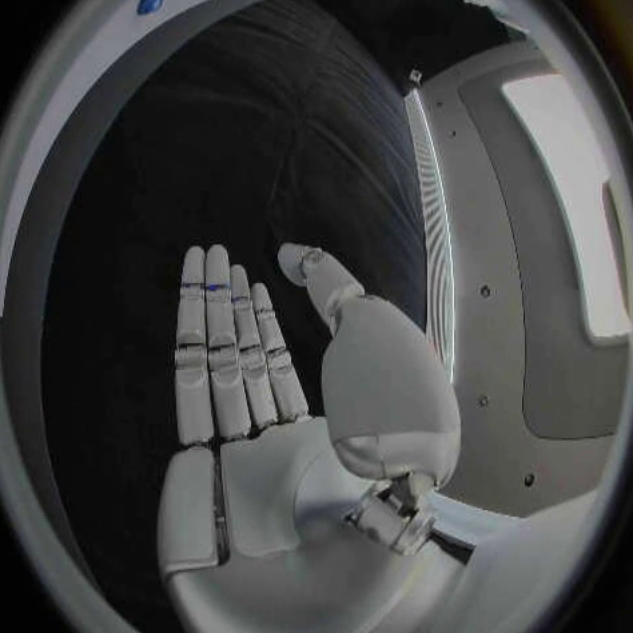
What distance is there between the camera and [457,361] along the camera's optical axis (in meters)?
1.25

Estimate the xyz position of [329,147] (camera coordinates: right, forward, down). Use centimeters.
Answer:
(6.6, 73.8, -65.8)

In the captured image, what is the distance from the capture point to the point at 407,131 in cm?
136.6

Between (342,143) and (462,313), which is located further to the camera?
(462,313)

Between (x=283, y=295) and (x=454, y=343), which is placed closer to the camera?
(x=283, y=295)

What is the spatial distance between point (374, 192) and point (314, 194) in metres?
0.44

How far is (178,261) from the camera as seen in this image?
1.334ft

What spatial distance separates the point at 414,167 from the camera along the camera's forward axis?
1.31 m

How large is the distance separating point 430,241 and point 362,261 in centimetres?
86.3

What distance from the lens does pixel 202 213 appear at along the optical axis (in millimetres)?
445

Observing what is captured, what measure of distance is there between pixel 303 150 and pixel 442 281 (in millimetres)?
1296

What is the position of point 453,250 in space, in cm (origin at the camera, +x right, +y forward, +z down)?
(120.9, 130.0, -46.5)

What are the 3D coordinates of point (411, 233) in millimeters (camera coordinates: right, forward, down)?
(673, 1128, -468)

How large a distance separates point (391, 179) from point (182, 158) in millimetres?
1189

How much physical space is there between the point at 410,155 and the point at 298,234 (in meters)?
1.50

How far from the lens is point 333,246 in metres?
0.72

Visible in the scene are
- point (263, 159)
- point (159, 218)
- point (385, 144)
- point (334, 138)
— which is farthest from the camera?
point (385, 144)

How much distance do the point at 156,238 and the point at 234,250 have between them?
23.7 centimetres

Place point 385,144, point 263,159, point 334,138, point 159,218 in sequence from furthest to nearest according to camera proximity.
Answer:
point 385,144, point 334,138, point 263,159, point 159,218

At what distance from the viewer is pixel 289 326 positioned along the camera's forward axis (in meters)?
0.60

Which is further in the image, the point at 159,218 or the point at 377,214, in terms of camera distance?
the point at 377,214

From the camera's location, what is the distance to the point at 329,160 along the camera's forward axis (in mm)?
733

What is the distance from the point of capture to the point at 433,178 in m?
1.36
